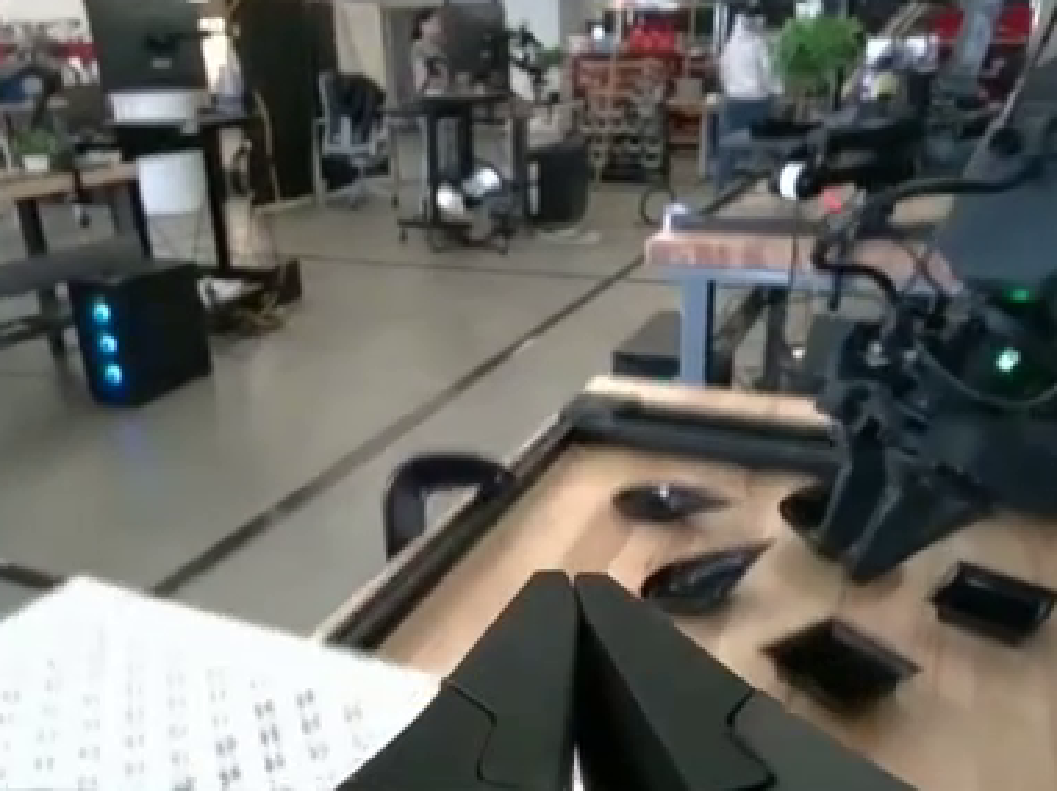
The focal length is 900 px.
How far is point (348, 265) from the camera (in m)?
5.807
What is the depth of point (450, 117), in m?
6.068
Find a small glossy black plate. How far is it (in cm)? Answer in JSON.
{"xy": [839, 664], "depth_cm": 49.6}
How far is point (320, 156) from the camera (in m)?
6.114
